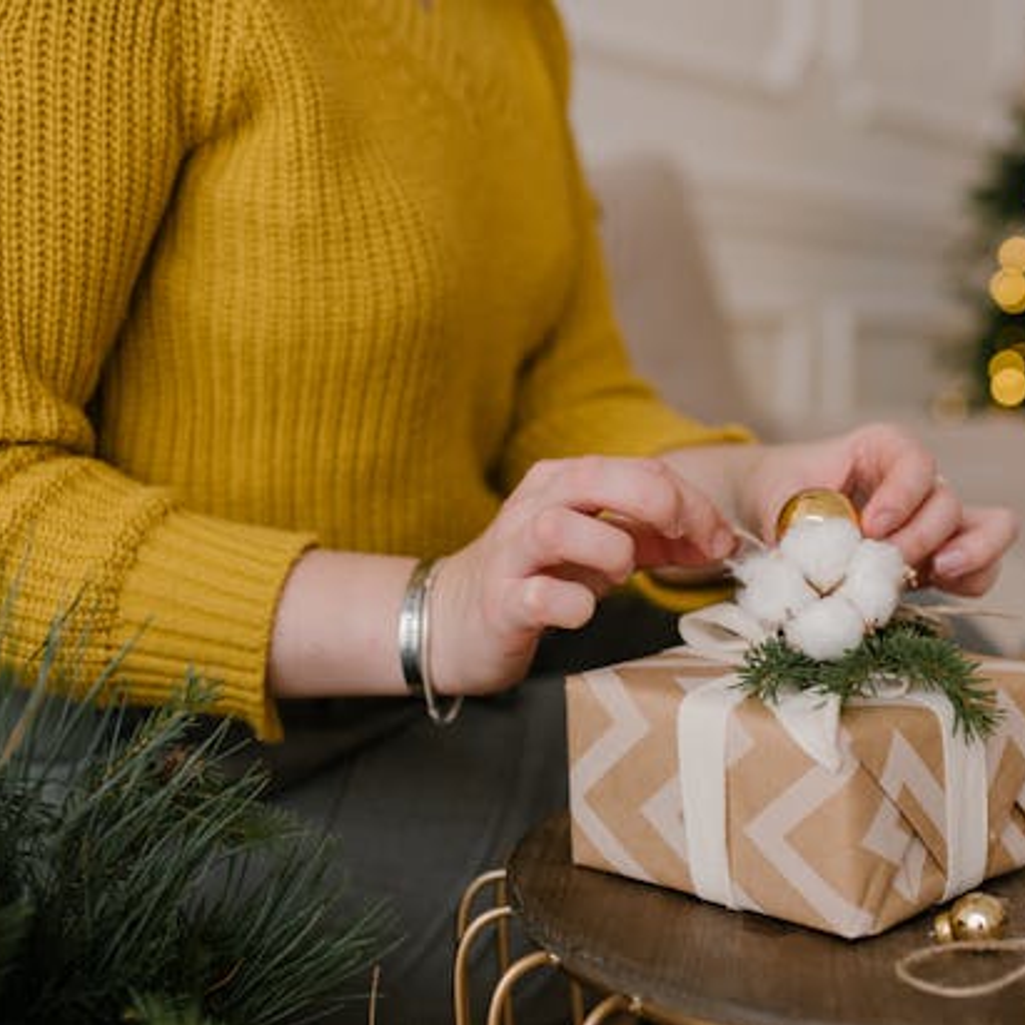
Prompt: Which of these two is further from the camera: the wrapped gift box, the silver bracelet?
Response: the silver bracelet

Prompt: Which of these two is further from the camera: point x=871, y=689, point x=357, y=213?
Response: point x=357, y=213

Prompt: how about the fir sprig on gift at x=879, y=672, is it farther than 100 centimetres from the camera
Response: no

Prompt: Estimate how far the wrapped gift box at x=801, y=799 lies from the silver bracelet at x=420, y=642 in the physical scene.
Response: 19.6 centimetres

